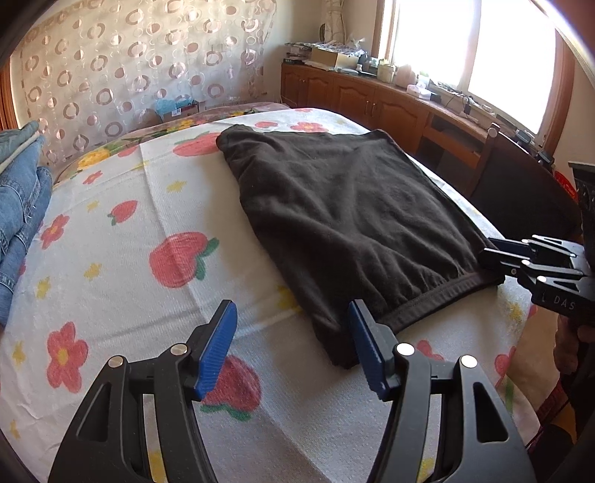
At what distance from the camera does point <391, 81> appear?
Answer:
116.8 cm.
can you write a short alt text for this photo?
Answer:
robot grippers reach toward a dark garment laid out on a bed with a strawberry and flower print sheet.
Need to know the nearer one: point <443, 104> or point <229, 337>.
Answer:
Point <229, 337>.
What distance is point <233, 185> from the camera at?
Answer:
20.1 cm.
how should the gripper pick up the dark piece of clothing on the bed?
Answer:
pinch the fabric gently at an edge and lift it slowly so it doesn't bunch up or drag the sheet along.
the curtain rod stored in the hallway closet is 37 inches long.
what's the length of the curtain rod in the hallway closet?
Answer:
37 inches
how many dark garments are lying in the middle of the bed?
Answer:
there is one dark garment in the middle of the bed.
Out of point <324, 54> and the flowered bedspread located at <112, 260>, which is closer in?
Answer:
The flowered bedspread located at <112, 260>.
